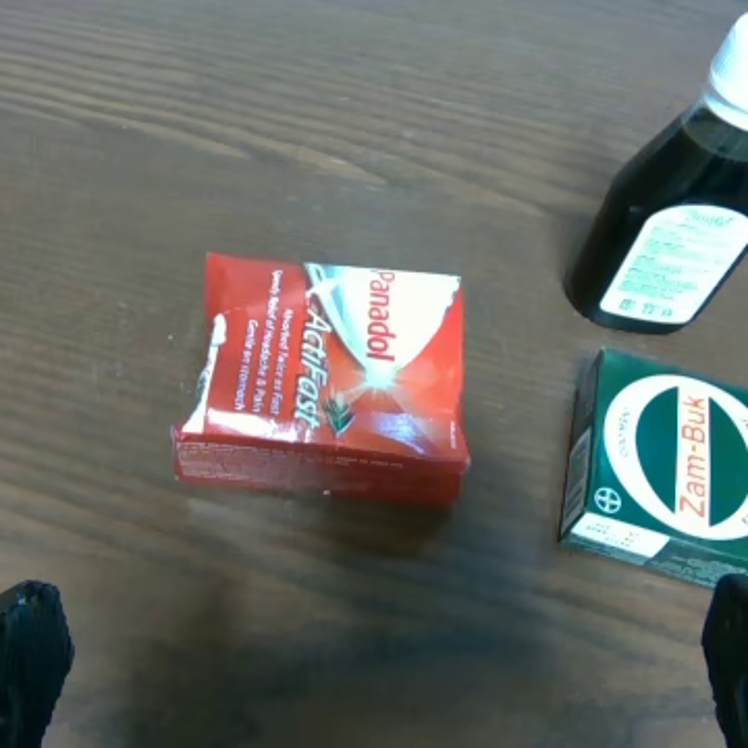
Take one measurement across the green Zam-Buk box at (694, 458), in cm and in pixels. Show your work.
Actual size ≈ 6.3 cm
Edges: (661, 573), (716, 385)
Apparent size = sqrt((716 - 661)^2 + (573 - 385)^2) = 196 px
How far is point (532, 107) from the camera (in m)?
0.338
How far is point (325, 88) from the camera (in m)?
0.330
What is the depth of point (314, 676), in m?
0.183
